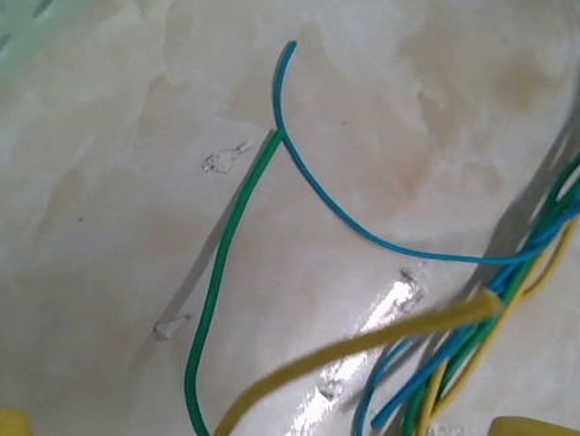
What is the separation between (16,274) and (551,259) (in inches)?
7.02

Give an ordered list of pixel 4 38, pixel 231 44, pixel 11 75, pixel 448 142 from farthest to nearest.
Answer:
1. pixel 448 142
2. pixel 231 44
3. pixel 11 75
4. pixel 4 38

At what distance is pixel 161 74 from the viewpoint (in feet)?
0.512

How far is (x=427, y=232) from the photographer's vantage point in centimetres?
18.1

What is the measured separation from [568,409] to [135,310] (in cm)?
15.8

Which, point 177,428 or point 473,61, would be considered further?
point 473,61

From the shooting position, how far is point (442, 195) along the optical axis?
0.185m

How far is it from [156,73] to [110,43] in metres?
0.015

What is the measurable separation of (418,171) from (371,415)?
0.082 m

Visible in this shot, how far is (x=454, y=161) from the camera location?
0.188m

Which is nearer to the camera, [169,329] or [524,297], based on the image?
[169,329]

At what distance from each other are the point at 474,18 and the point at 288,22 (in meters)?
0.073

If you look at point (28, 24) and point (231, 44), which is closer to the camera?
point (28, 24)

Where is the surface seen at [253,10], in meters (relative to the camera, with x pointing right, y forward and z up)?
(-0.012, 0.169, 0.065)

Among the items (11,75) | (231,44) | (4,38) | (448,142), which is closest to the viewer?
(4,38)

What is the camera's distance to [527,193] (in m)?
0.197

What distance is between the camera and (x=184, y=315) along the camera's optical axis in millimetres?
150

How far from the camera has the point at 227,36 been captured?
16.5 centimetres

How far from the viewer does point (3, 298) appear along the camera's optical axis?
134 millimetres

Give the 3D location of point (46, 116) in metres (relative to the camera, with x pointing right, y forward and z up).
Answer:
(-0.068, 0.143, 0.028)

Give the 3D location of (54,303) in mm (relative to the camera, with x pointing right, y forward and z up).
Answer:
(-64, 138, -23)

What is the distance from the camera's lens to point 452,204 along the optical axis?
18.6 centimetres

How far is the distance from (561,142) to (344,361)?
11.9 cm
